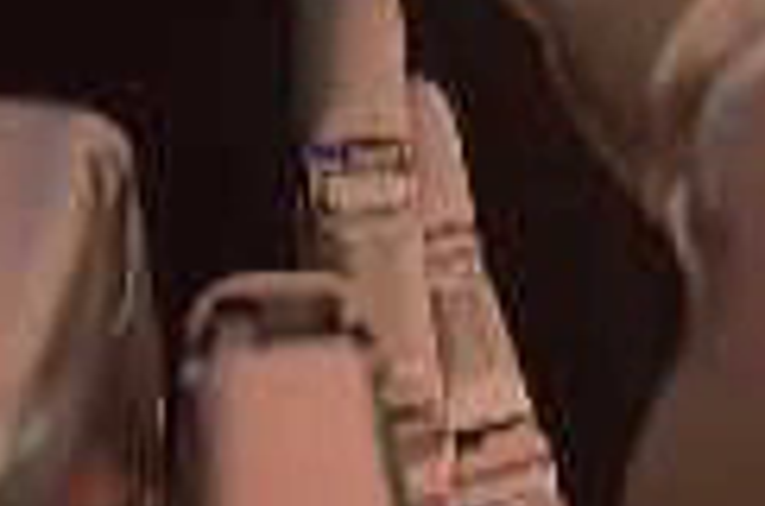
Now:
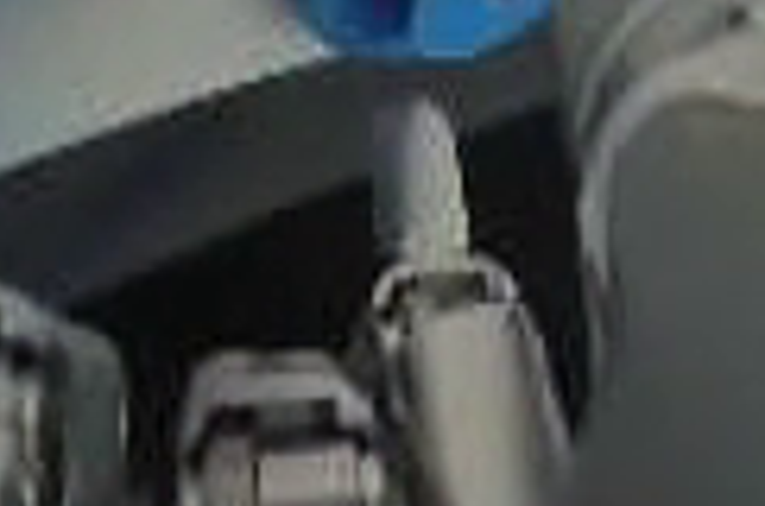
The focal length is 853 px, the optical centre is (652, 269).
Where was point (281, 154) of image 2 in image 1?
out of view
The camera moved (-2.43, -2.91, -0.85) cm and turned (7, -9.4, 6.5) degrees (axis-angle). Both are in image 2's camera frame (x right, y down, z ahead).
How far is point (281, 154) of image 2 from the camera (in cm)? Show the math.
Match in image 1: out of view, so can't triangulate
Depth ≈ 19.2 cm
